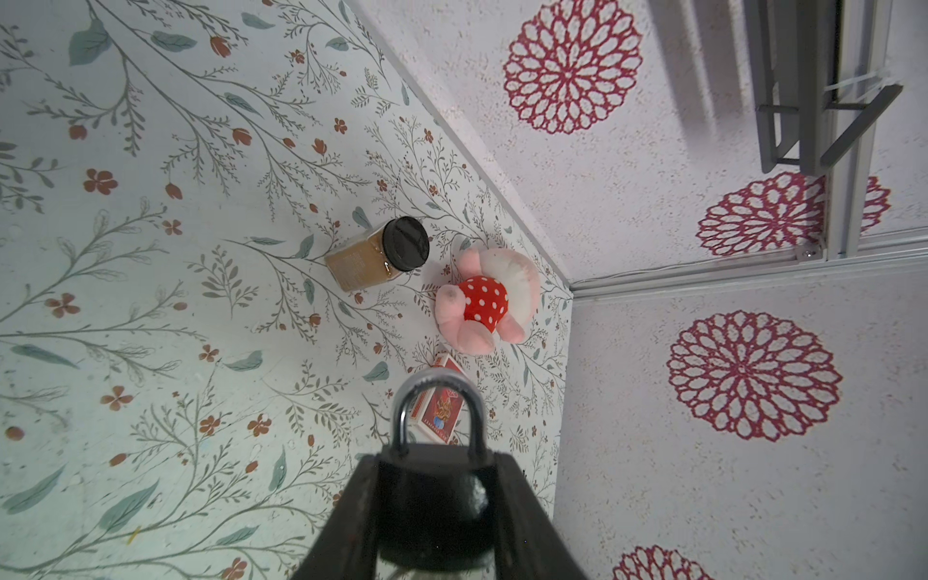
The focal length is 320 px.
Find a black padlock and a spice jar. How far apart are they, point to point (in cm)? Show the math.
Black padlock: at (436, 480), depth ≈ 8.3 cm
Spice jar: at (388, 250), depth ≈ 26.4 cm
Gap in the image plane ≈ 8.4 cm
Depth gap = 26.4 − 8.3 = 18.1 cm
Total distance = √(gap in the image plane² + depth gap²) = √(8.4² + 18.1²) = 20.0 cm
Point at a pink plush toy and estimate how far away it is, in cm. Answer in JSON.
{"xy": [494, 300], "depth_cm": 41.9}
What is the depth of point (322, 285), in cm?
32.4
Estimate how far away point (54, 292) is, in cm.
19.9
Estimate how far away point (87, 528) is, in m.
0.197
